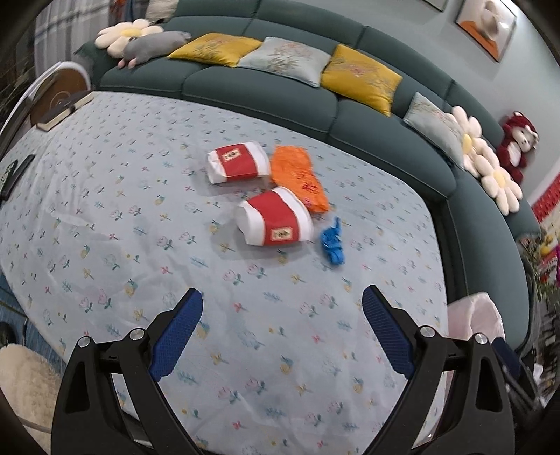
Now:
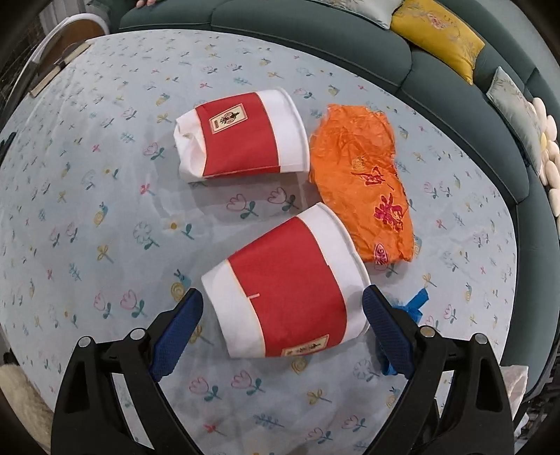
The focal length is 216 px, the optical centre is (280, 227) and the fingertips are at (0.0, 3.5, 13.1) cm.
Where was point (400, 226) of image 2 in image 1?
[317, 193]
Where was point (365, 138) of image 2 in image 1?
[294, 160]
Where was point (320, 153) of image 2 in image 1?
[274, 167]
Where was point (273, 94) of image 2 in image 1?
[250, 144]
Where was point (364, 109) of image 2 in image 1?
[292, 147]
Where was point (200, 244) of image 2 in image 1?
[223, 210]
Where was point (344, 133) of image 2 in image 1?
[284, 159]
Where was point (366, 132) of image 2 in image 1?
[294, 157]
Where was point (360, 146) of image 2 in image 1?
[292, 164]
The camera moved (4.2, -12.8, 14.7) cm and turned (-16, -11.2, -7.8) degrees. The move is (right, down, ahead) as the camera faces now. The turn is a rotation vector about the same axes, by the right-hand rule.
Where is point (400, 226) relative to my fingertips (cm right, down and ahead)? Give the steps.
In image 1: (317, 193)
Lens distortion: large, but it has little effect on this depth
With the camera's turn undone = (317, 193) rotated by (16, 11.2, 7.8) degrees = (378, 132)
Disparity in y = 132 - 226 = -94 px
Pixels from centre = 132 - 227 = -95 px
Depth = (focal length × move down - pixels from centre × move ahead) / disparity = (216 × (-12.8) - (-95) × 14.7) / (-94) = (-2764.8 - (-1396.5)) / (-94) = -1368.3 / (-94) = 14.6 cm
Right of the camera ≈ 9.2 cm
Down from the camera ≈ 0.0 cm
Offset = (right, down, depth) - fingertips = (9.2, 0.0, 14.6) - (0.0, 3.5, 13.1) = (9.2, -3.5, 1.5) cm
Would closing now pinch that exact spot? no
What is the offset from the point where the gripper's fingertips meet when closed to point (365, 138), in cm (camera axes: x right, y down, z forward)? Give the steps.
In image 1: (294, 160)
Lens distortion: too large to triangulate
Estimated depth ≈ 15.1 cm
Right of the camera ≈ 6.7 cm
Down from the camera ≈ -7.0 cm
Offset = (right, down, depth) - fingertips = (6.7, -7.0, 15.1) - (0.0, 3.5, 13.1) = (6.7, -10.5, 2.0) cm
Would closing now pinch that exact spot? no
